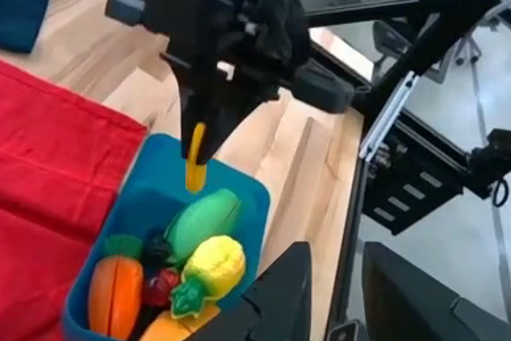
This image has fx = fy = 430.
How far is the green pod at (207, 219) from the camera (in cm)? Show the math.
True span ≈ 7.4 cm
Edges: (170, 244), (238, 201)
Apparent span = √((238 - 170)² + (244 - 201)²) = 80 px
Depth = focal length · true span / apparent span = 430 · 7.4 / 80 = 39.8 cm
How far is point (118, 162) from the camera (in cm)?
42.3
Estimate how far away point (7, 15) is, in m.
0.439
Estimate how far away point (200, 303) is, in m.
0.339
